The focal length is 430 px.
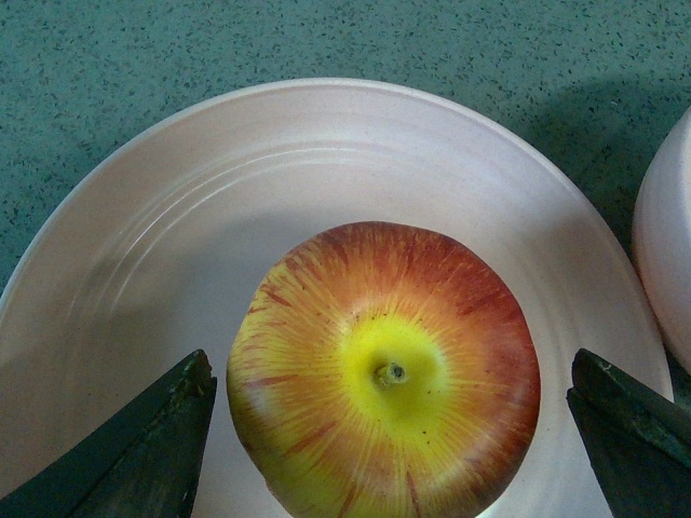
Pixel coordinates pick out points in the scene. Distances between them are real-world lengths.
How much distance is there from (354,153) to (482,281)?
0.090 metres

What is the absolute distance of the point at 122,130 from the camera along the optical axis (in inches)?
7.07

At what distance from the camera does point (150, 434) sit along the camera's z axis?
0.072 m

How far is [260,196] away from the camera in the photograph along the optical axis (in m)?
0.162

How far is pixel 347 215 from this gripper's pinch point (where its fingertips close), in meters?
0.074

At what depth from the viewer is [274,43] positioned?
0.643ft

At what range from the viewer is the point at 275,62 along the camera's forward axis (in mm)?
193

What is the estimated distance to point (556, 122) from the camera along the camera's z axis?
7.37 inches

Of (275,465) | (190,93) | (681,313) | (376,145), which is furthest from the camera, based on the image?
(190,93)

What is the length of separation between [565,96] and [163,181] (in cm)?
17.4

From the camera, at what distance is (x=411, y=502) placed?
0.255ft

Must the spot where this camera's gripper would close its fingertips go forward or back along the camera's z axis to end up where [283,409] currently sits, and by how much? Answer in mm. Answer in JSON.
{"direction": "back", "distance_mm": 19}

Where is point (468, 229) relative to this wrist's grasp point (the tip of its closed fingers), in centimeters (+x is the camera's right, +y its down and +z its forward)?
(3.6, -3.5, 5.7)

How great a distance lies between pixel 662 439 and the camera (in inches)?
2.84

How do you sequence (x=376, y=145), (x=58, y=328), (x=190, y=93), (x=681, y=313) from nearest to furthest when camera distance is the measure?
(x=681, y=313)
(x=58, y=328)
(x=376, y=145)
(x=190, y=93)

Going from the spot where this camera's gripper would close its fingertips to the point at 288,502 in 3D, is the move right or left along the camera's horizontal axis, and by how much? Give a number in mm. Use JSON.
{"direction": "left", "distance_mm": 20}

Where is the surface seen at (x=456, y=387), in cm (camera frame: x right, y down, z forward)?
(2.2, 2.4, 8.5)

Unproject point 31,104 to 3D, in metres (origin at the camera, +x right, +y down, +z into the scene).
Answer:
(-0.134, -0.069, 0.182)

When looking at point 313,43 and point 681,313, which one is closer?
point 681,313

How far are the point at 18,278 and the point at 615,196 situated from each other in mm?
217

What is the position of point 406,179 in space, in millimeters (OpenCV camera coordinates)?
(23, -32, 164)

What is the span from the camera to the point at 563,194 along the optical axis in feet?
0.480

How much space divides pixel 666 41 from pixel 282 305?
0.232 m

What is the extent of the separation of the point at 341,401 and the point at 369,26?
182mm

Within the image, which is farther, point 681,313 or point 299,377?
point 681,313

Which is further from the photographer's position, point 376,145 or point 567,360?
point 376,145

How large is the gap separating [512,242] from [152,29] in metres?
0.184
